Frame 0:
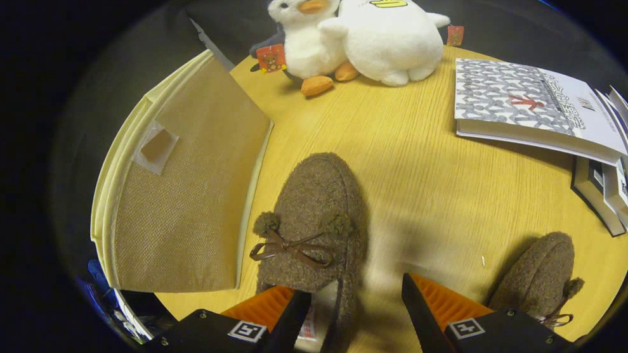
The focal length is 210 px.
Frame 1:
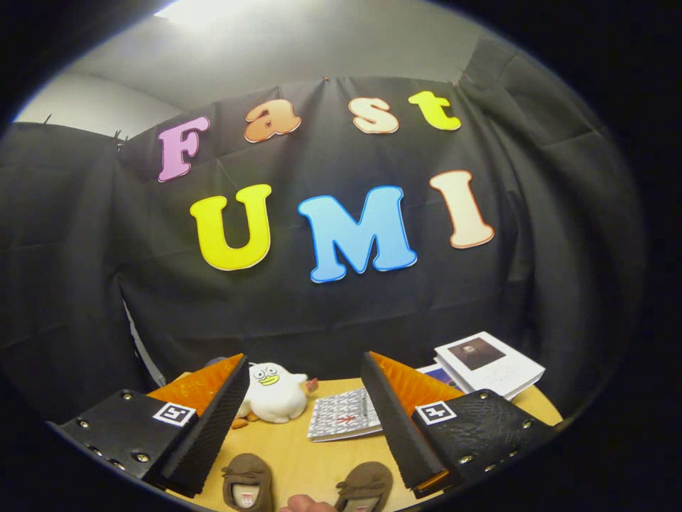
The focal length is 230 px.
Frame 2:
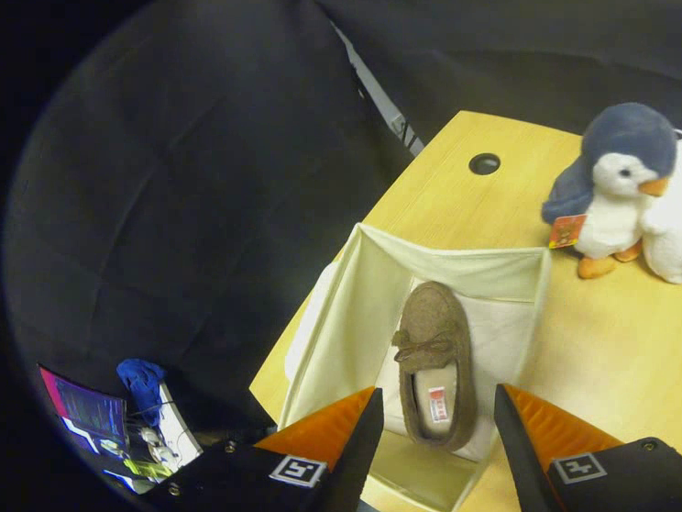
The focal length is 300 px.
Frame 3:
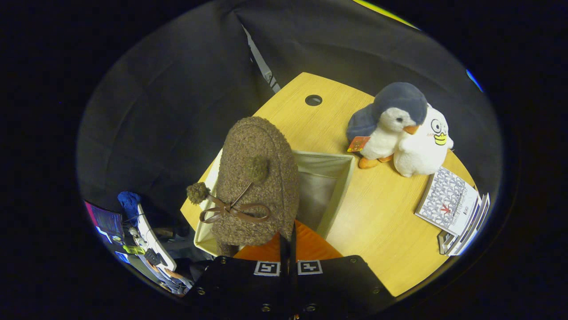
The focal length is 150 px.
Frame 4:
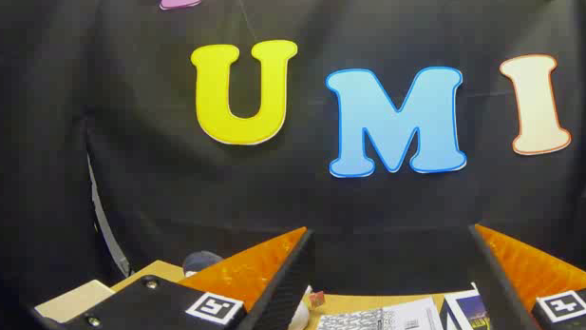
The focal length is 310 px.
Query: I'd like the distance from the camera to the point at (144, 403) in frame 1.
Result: 47 millimeters
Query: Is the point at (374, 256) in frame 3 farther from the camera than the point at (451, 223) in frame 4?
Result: no
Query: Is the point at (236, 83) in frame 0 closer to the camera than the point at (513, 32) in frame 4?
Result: yes
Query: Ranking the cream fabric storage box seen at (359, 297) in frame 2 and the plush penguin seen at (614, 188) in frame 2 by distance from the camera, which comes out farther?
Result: the cream fabric storage box
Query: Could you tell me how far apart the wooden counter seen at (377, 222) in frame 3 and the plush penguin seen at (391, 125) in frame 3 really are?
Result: 266 millimeters
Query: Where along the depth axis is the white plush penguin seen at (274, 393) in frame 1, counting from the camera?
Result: 421 millimeters
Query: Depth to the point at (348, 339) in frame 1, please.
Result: 740 millimeters
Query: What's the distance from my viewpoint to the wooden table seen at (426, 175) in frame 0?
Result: 203 millimeters
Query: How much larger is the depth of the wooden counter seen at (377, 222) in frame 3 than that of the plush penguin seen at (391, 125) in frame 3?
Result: 95 millimeters
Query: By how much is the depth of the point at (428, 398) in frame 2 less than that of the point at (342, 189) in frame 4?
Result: 479 millimeters
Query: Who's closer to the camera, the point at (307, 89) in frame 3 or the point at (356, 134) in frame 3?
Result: the point at (356, 134) in frame 3
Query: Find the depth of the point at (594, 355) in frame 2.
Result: 244 millimeters
